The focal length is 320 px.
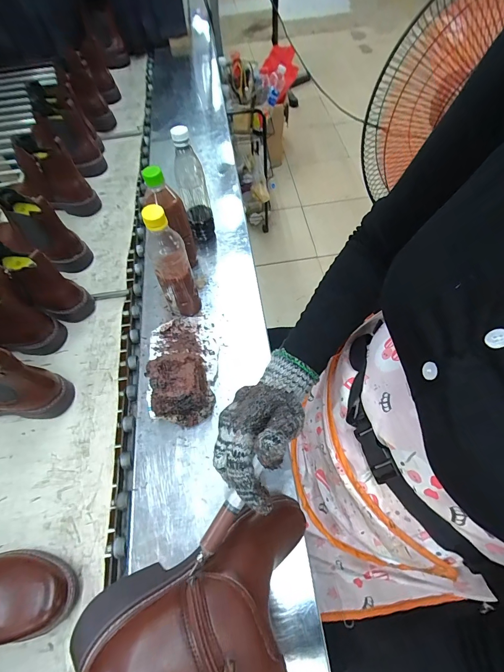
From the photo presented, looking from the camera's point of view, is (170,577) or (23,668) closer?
(170,577)

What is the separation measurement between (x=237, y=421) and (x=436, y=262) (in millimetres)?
212

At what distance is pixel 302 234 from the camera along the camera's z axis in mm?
1704

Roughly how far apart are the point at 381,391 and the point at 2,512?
56.3 centimetres

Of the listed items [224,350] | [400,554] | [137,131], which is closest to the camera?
[400,554]

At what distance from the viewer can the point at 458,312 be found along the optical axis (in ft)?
0.632

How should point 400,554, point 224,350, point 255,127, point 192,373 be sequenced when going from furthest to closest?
point 255,127
point 224,350
point 192,373
point 400,554

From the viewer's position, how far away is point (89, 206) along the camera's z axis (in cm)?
77.4

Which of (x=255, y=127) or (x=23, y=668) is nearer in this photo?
(x=23, y=668)

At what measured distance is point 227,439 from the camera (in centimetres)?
30.8

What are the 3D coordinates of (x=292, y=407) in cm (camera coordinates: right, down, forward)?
(4.1, 7.2, 31.8)

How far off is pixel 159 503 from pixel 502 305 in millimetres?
452

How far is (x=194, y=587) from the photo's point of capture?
0.290 m

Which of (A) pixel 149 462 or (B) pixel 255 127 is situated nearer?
(A) pixel 149 462

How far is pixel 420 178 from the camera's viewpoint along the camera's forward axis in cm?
29.2

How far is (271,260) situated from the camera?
5.242ft

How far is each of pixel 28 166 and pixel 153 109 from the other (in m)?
0.515

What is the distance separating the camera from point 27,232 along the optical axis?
2.042 feet

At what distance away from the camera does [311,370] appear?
0.348 m

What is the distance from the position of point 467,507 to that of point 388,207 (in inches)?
10.95

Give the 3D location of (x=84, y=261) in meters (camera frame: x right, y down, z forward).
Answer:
(-0.366, -0.163, 0.693)

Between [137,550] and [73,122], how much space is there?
3.066 ft

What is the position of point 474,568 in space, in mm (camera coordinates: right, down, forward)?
(205, 213, 292)
